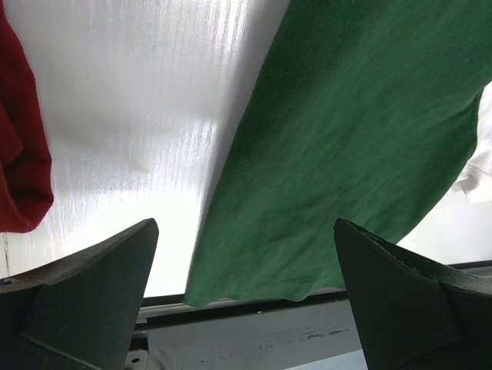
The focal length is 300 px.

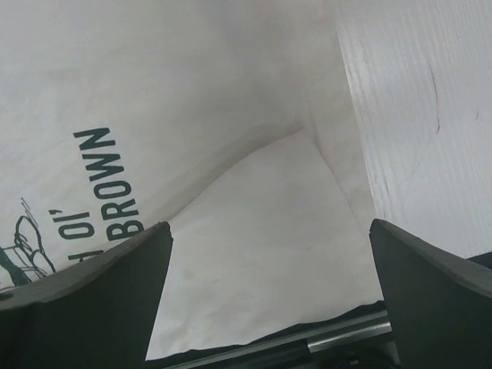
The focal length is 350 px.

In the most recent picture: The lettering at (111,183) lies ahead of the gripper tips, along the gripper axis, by 9.1 centimetres.
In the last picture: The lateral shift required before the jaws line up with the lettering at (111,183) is 12.3 centimetres to the left.
